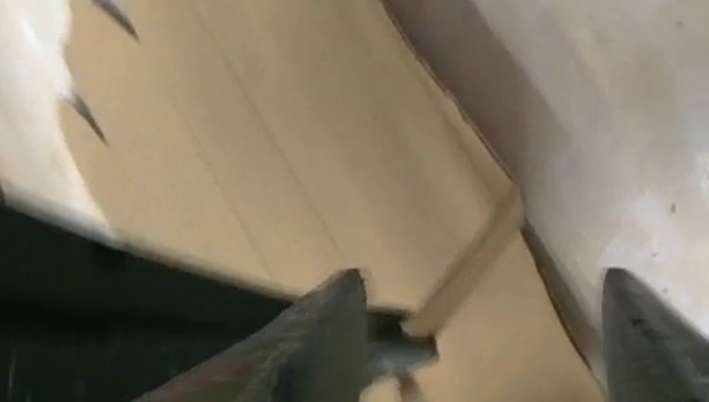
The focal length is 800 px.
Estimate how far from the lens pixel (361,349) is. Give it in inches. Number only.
5.5

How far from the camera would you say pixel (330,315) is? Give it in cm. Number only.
12.0

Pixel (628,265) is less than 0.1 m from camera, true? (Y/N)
N

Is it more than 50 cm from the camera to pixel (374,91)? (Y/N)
N

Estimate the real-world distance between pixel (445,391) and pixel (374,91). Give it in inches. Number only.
4.1

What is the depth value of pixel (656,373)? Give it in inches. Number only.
3.7

